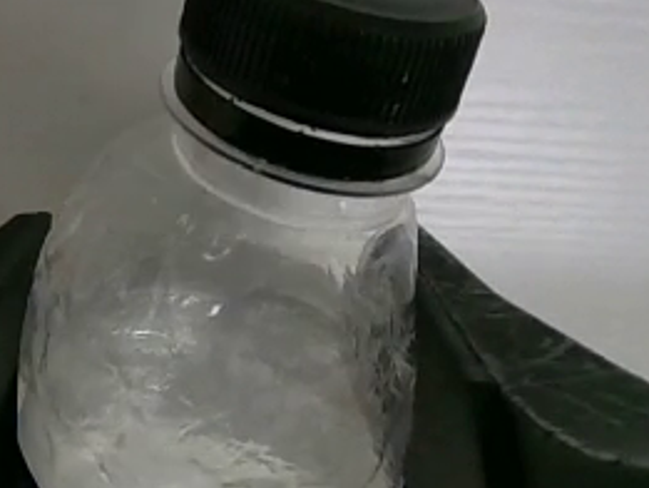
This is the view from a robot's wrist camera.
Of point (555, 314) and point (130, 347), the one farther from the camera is point (555, 314).
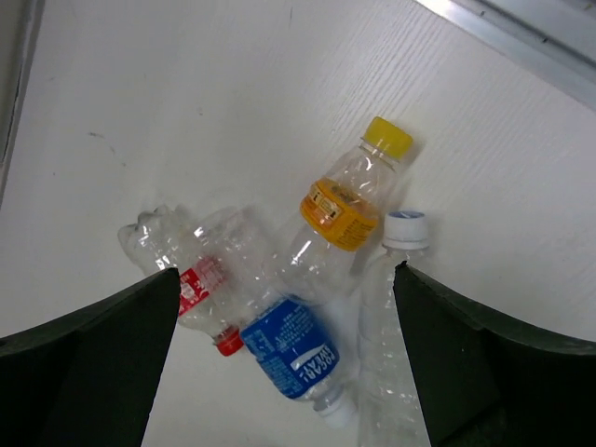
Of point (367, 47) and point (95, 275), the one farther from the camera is point (95, 275).
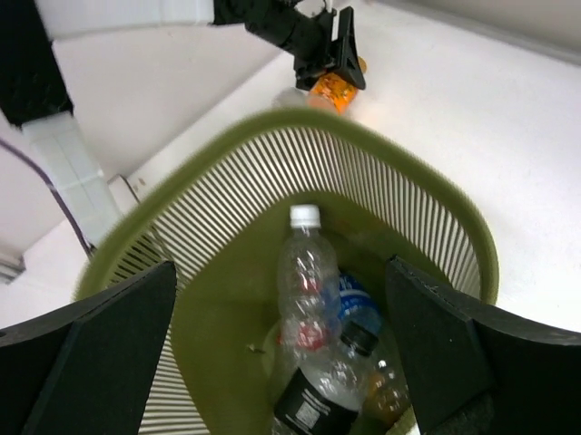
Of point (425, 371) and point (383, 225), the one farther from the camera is point (383, 225).
